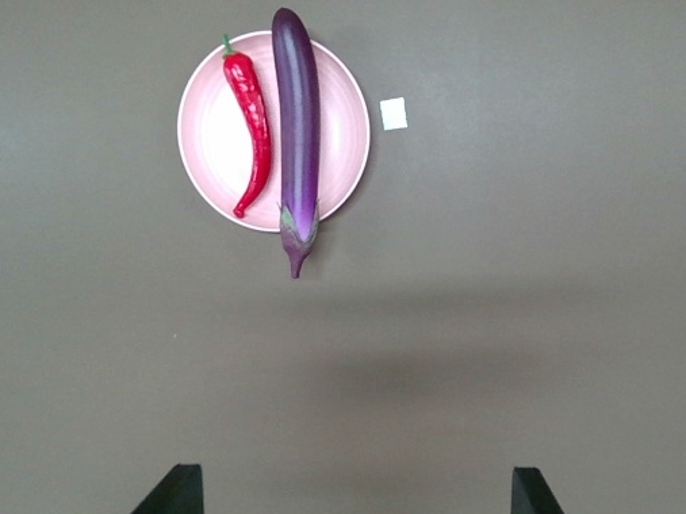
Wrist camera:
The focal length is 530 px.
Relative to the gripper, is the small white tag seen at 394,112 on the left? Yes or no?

no

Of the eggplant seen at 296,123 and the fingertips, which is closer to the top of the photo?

the eggplant seen at 296,123

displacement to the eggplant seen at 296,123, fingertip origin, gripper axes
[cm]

left: 8.0 centimetres, up: 17.8 centimetres, forward: 34.3 centimetres

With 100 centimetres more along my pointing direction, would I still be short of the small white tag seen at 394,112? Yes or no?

no

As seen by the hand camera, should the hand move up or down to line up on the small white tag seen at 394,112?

up

